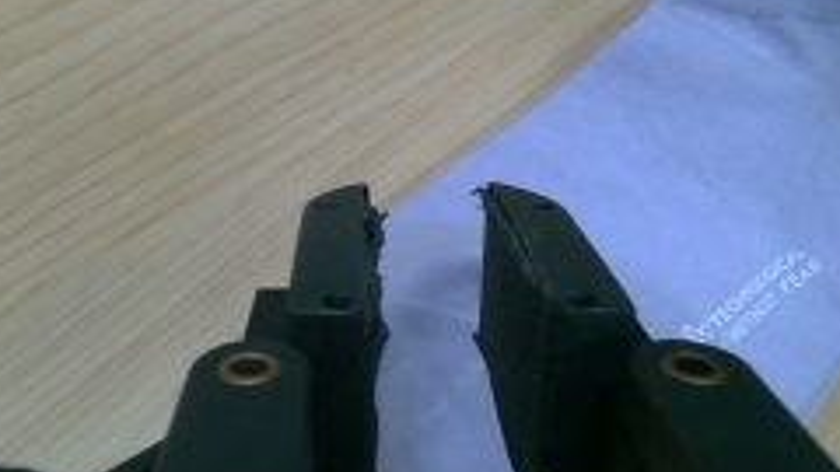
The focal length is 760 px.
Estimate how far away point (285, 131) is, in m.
0.176
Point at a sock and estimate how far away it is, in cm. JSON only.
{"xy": [820, 124], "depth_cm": 18.3}
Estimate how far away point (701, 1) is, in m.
0.196
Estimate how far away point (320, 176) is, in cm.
17.1
